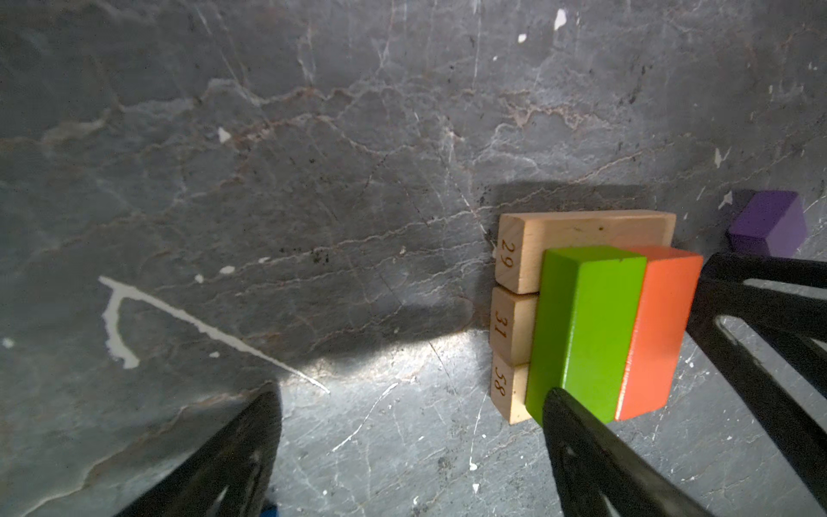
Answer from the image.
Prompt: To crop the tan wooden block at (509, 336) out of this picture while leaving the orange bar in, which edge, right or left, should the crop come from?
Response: left

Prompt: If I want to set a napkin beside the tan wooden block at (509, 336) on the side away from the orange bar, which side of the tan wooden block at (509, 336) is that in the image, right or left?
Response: left

